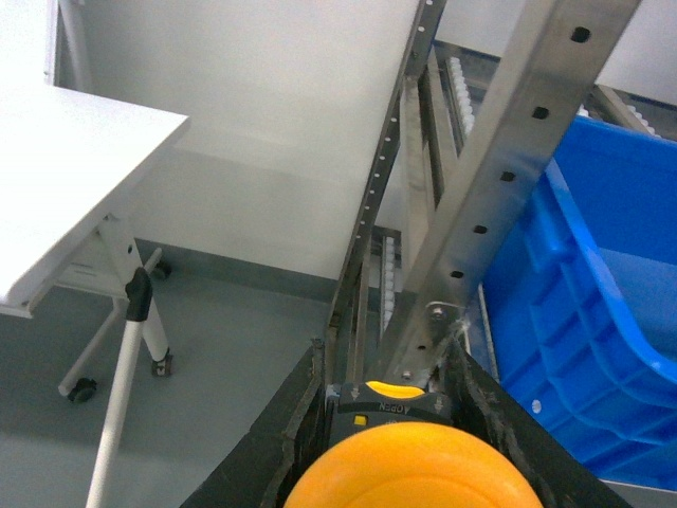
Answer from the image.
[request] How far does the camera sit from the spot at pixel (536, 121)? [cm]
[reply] About 29.7 centimetres
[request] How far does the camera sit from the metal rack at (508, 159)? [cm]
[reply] About 31.6 centimetres
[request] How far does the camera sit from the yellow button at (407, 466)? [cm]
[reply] About 6.4 centimetres
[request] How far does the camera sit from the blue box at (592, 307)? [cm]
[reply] About 28.2 centimetres
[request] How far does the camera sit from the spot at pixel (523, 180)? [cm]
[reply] About 32.6 centimetres
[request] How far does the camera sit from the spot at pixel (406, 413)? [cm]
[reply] About 8.8 centimetres
